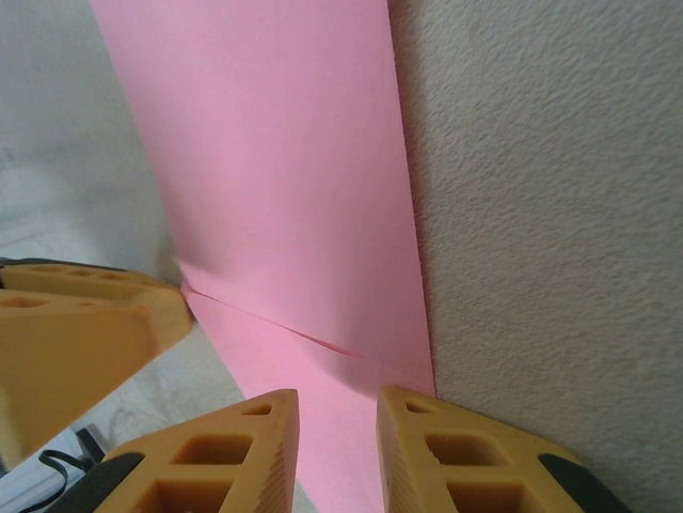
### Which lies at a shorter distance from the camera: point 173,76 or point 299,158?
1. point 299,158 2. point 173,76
1

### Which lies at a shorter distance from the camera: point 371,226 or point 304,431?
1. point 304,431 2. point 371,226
2

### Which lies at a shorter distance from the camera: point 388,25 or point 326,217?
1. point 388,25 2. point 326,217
1

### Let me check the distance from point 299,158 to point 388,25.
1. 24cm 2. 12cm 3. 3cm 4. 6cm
3

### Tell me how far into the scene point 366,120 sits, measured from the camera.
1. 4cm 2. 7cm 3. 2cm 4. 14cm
2

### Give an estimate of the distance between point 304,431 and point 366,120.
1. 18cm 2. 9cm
2

